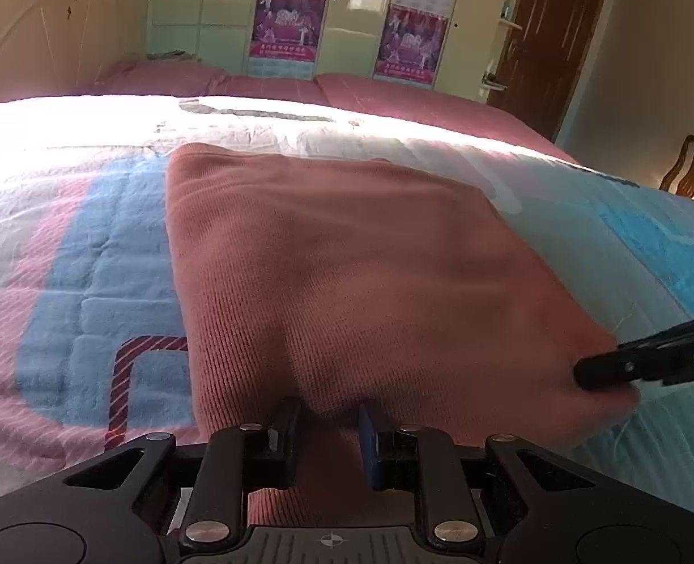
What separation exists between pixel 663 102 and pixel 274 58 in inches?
108.15

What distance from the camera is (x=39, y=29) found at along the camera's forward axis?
0.756 meters

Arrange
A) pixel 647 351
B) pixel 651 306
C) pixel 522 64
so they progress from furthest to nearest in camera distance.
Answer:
pixel 522 64, pixel 651 306, pixel 647 351

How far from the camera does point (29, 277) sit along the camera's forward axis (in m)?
0.201

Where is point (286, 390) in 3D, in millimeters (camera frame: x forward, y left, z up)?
(137, 20, -35)

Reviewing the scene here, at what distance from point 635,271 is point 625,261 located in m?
0.016

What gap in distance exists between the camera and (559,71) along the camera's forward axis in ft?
9.852

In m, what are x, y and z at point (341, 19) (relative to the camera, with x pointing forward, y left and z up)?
(2.122, 0.018, 1.501)

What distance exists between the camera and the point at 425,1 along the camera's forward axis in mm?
2139

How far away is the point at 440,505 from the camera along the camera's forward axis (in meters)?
0.066

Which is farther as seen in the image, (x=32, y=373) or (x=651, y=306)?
(x=651, y=306)

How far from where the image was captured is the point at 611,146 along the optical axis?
2.919 metres

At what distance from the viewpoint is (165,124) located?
0.390 meters

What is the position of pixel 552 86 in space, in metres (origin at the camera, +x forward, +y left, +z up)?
(3.090, -1.746, 1.692)

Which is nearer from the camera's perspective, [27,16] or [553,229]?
[553,229]

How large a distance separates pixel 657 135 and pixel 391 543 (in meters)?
3.525

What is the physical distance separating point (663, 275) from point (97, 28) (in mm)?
1701

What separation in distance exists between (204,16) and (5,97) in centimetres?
157.9

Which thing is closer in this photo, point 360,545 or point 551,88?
point 360,545

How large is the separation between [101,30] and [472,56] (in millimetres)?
2175

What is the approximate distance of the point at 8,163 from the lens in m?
0.288

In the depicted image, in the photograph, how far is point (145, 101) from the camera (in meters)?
0.441

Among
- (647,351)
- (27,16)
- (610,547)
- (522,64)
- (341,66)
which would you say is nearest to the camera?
(610,547)
